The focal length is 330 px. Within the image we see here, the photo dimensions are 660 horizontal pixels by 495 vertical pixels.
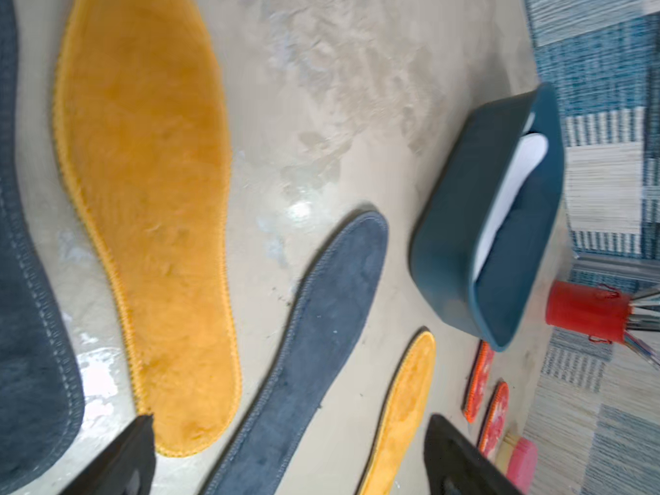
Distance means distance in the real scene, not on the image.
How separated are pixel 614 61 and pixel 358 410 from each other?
1.882 feet

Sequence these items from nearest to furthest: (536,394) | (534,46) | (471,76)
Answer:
(471,76)
(534,46)
(536,394)

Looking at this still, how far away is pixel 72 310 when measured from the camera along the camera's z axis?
0.447 feet

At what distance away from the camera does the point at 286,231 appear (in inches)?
8.48

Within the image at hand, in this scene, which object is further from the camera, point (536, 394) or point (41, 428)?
point (536, 394)

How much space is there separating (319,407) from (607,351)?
79.8 cm

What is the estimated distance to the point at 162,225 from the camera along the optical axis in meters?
0.15

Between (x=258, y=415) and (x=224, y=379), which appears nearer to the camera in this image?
(x=224, y=379)

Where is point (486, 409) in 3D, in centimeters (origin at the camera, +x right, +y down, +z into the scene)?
(24.2, 24.0, 55.2)

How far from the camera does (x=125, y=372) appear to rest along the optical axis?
0.513 feet

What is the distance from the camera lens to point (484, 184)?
12.21 inches

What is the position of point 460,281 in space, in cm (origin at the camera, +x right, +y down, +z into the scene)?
(10.7, 2.6, 28.9)

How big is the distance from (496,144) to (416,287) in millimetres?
148

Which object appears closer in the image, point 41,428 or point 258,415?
point 41,428

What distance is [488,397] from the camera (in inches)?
21.75

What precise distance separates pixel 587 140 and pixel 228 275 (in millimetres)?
694

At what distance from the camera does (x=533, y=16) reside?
45.5 centimetres

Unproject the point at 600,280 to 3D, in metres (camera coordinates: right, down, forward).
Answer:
(0.606, 0.070, 0.822)

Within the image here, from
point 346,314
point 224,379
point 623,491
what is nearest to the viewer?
point 224,379

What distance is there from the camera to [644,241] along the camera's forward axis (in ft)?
2.53

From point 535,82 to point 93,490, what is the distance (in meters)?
0.60

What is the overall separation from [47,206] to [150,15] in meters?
0.09

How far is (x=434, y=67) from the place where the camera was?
0.31 m
